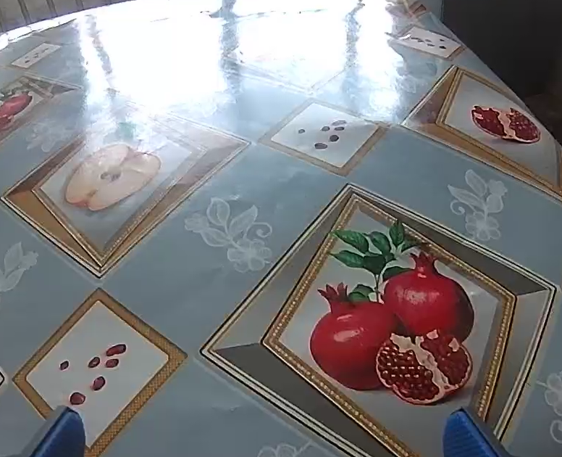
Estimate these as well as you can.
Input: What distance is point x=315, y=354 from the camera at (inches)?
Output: 7.5 inches
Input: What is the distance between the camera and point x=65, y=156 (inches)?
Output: 12.2 inches
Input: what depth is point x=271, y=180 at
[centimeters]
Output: 27.3 centimeters
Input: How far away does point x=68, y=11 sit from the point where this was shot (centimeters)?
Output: 194.5 centimeters
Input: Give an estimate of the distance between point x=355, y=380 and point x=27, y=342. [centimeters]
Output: 16.7 centimeters
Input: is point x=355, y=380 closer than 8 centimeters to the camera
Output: no
